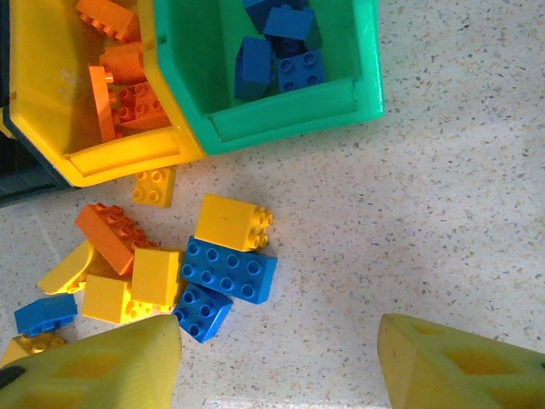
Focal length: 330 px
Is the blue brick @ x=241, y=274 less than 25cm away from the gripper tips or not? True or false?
true
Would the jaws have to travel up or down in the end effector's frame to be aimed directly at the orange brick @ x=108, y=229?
down
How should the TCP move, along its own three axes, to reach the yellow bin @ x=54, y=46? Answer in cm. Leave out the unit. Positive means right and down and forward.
(-17.4, -7.1, 21.7)
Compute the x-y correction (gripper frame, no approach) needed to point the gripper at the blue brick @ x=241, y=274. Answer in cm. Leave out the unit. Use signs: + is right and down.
(-2.4, 6.8)
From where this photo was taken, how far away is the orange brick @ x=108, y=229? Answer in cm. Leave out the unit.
25.2
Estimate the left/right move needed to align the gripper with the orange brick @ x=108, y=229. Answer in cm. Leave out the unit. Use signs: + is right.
-12.8
